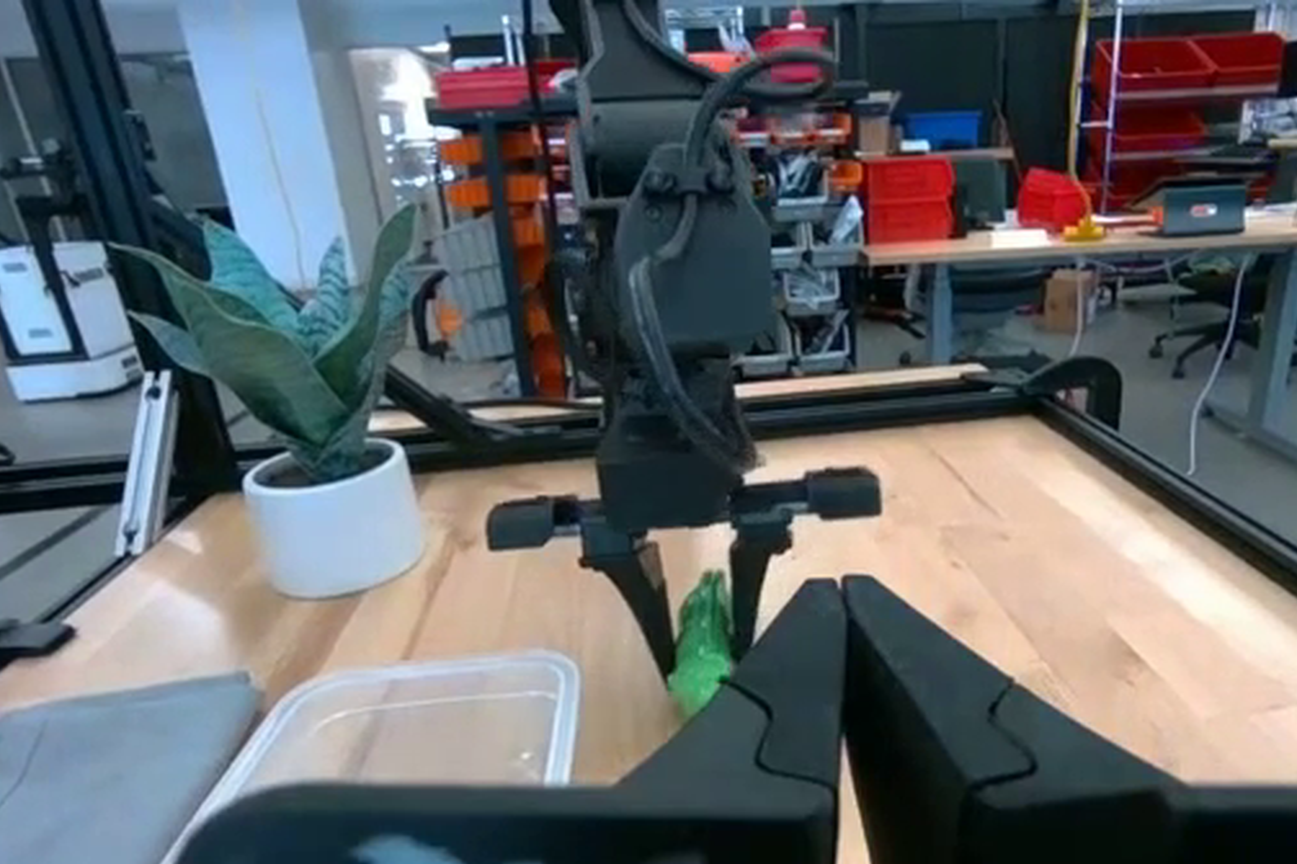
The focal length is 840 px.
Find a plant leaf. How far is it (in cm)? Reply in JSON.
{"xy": [346, 352], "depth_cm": 48.2}
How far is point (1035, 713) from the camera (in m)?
0.068
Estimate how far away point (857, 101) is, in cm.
219.1
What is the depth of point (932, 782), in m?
0.066
